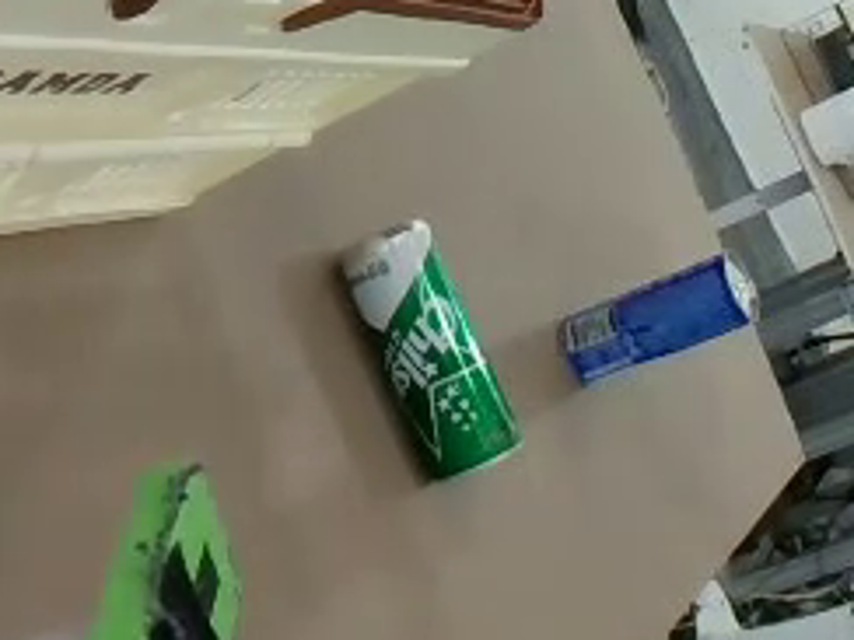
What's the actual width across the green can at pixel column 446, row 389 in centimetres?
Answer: about 4.9 centimetres
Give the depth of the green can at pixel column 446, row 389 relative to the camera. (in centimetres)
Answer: about 64.0 centimetres
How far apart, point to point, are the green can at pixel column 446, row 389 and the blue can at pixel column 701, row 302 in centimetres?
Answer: about 24.6 centimetres
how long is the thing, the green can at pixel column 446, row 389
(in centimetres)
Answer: about 13.2 centimetres
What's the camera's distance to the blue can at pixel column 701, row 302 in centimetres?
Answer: about 82.5 centimetres
